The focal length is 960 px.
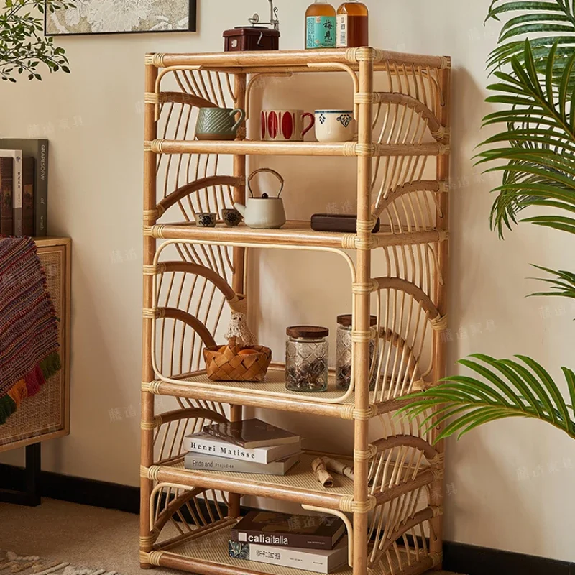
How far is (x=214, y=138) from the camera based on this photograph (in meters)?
2.45

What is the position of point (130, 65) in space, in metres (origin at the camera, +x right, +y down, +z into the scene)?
(-0.49, -0.69, 2.97)

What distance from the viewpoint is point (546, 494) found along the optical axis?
2508 millimetres

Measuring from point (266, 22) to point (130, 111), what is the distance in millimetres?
551

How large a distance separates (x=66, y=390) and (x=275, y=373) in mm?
836

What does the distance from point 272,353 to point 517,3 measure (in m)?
1.33

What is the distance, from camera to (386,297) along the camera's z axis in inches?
104

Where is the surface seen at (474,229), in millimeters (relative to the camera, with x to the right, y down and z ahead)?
(491, -152, 2533)

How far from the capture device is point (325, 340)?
2.43 meters

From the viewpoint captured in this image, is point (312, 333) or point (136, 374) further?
point (136, 374)

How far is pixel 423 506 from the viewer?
8.80 feet

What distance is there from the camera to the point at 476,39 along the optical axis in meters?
2.48

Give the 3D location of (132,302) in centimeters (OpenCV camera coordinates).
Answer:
(-49, 5, 305)

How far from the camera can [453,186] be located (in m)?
2.54

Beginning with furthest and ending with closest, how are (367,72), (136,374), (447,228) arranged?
(136,374), (447,228), (367,72)

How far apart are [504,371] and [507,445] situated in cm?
95

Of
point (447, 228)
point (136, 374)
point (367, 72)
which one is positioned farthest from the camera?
point (136, 374)

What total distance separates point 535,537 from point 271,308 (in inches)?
38.2

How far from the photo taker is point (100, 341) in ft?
10.2

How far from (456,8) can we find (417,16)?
0.35 feet

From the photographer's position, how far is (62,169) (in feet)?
10.3

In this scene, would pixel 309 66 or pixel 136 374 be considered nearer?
pixel 309 66

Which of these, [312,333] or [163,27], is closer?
[312,333]
